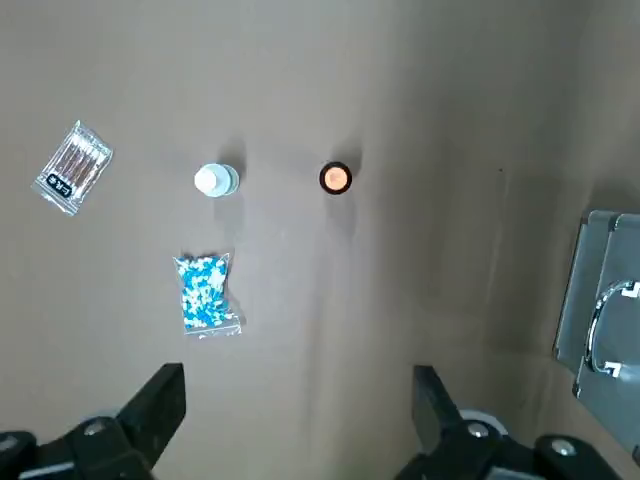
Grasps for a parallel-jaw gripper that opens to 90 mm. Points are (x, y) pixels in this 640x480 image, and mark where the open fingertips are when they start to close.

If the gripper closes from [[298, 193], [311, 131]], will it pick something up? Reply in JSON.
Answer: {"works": false, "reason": "misses"}

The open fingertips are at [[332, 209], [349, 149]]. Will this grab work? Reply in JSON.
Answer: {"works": true}

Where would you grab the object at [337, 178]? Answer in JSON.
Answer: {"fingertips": [[328, 156], [343, 199]]}

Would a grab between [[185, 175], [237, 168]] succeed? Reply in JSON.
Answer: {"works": true}

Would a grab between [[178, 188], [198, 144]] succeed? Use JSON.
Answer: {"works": false, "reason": "misses"}

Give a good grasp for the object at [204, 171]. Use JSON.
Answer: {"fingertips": [[198, 197], [228, 164]]}

